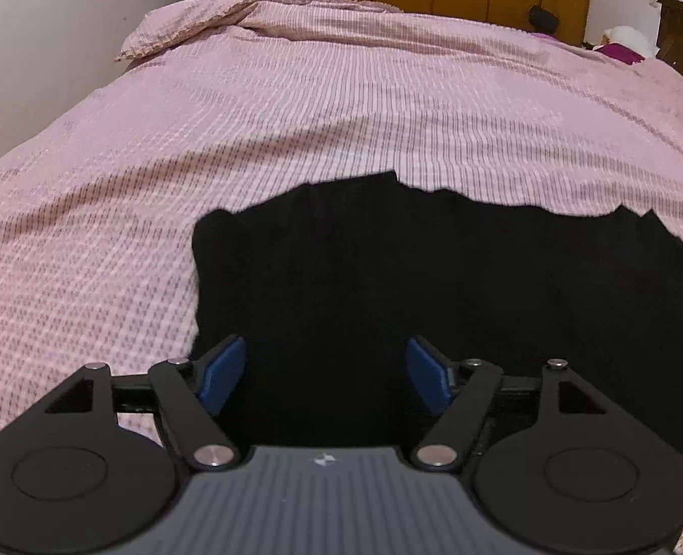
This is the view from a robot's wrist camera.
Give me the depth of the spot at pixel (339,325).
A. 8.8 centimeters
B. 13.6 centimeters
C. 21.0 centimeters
C
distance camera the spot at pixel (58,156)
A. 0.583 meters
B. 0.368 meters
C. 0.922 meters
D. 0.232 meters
B
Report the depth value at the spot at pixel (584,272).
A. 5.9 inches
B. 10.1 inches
B
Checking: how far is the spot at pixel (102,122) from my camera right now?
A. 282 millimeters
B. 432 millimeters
B
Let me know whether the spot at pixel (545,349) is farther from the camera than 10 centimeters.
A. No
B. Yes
B
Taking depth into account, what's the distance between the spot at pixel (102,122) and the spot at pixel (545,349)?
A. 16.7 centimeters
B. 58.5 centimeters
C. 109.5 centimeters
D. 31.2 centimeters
B
